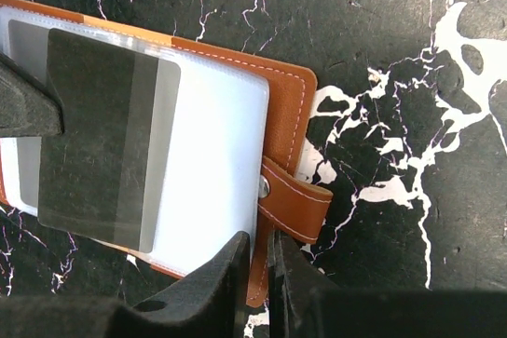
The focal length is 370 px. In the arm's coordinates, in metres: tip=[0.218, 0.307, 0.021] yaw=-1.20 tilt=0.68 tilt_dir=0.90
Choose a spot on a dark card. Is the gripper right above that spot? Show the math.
Dark card: pixel (102, 137)
Going straight down, the gripper lands at: (260, 235)
Offset right in the image ≈ -0.067 m
Offset up in the image ≈ 0.038 m
Image right, in the arm's axes = (cos(yaw), sin(yaw)) = (cos(-1.20), sin(-1.20)) = (0.362, -0.932)
Image up, in the arm's axes = (-sin(yaw), cos(yaw)) = (0.932, 0.362)
Move = offset right × image right + offset up × image up = -0.067 × (0.362, -0.932) + 0.038 × (0.932, 0.362) = (0.011, 0.076) m
Target = tip + move = (0.218, 0.307) + (0.011, 0.076) = (0.229, 0.383) m
Length of the move = √(0.011² + 0.076²) = 0.077 m
Lined up (within 0.02 m)? 0.077 ≥ 0.02, so no
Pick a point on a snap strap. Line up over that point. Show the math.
Snap strap: pixel (296, 207)
Going straight down, the gripper lands at: (260, 235)
Offset right in the image ≈ 0.017 m
Offset up in the image ≈ 0.016 m
Image right, in the arm's axes = (cos(yaw), sin(yaw)) = (cos(-1.20), sin(-1.20)) = (0.362, -0.932)
Image up, in the arm's axes = (-sin(yaw), cos(yaw)) = (0.932, 0.362)
Move = offset right × image right + offset up × image up = 0.017 × (0.362, -0.932) + 0.016 × (0.932, 0.362) = (0.021, -0.010) m
Target = tip + move = (0.218, 0.307) + (0.021, -0.010) = (0.239, 0.297) m
Length of the move = √(0.021² + (-0.010)²) = 0.023 m
Lined up already (within 0.02 m)? 0.023 ≥ 0.02, so no
